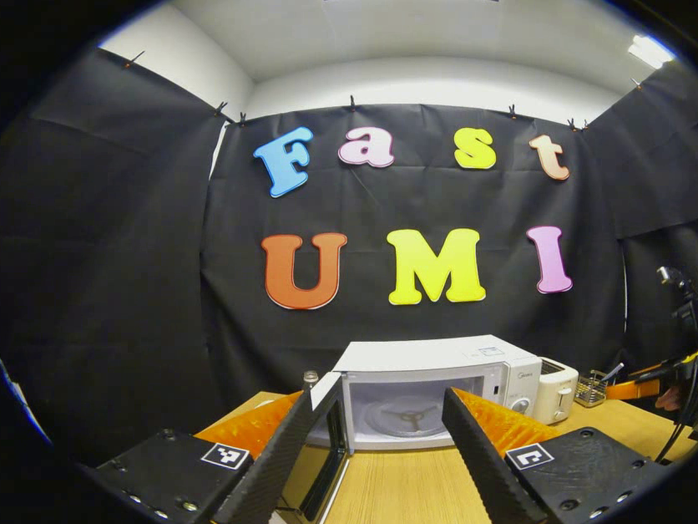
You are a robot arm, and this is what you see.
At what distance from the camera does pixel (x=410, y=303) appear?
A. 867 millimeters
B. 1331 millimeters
A

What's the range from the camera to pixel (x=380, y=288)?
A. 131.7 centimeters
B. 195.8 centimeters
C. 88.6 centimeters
C

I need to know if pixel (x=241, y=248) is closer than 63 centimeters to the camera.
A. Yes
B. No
B

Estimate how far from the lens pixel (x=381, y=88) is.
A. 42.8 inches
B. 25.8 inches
A

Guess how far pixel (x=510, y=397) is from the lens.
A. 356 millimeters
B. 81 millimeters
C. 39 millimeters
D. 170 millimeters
A

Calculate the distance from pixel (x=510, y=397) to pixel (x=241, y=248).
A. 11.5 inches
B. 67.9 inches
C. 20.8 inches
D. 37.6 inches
D

